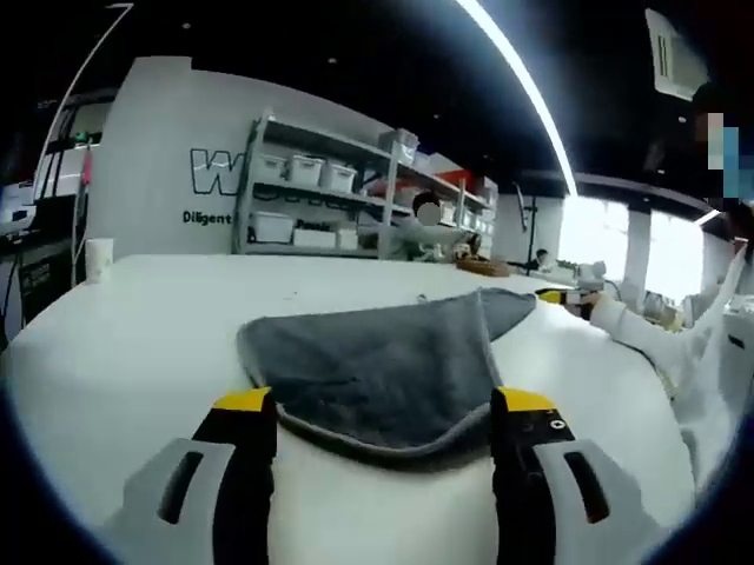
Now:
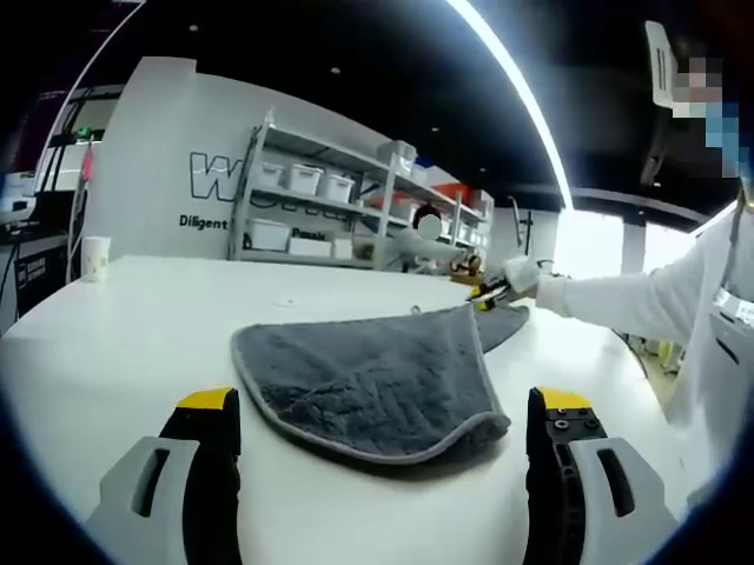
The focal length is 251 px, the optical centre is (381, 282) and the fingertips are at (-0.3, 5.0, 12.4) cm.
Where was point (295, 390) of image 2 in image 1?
[301, 382]
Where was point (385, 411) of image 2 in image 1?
[392, 402]
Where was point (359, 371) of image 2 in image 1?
[366, 362]
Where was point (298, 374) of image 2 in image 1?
[304, 367]
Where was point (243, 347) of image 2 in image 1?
[249, 341]
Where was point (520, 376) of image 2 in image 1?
[527, 364]
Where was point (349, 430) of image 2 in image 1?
[355, 422]
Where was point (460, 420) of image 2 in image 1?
[466, 410]
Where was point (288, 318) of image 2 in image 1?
[293, 310]
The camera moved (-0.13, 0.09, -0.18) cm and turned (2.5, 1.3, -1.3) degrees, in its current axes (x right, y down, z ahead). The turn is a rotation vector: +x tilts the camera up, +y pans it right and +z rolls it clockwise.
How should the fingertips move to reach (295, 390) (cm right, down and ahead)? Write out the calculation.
Same point in image 1: (301, 382)
Lens distortion: too large to triangulate
Depth ≈ 16.2 cm
Right of the camera ≈ -6.3 cm
Down from the camera ≈ 7.8 cm
From the fingertips = (right, down, depth) - fingertips = (-6.3, 7.8, 16.2) - (-0.3, 5.0, 12.4) = (-6.0, 2.8, 3.8) cm
Between the fingers? no
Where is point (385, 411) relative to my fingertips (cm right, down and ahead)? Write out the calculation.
Same point in image 1: (392, 402)
Lens distortion: small
With the camera's turn undone = (392, 402) rotated by (-2.5, -1.3, 1.3) degrees = (384, 416)
Parallax in y = 416 - 411 = 5 px, too small to triangulate
Depth ≈ 15.9 cm
Right of the camera ≈ 0.3 cm
Down from the camera ≈ 9.0 cm
From the fingertips = (right, down, depth) - fingertips = (0.3, 9.0, 15.9) - (-0.3, 5.0, 12.4) = (0.6, 4.0, 3.5) cm
Between the fingers? no
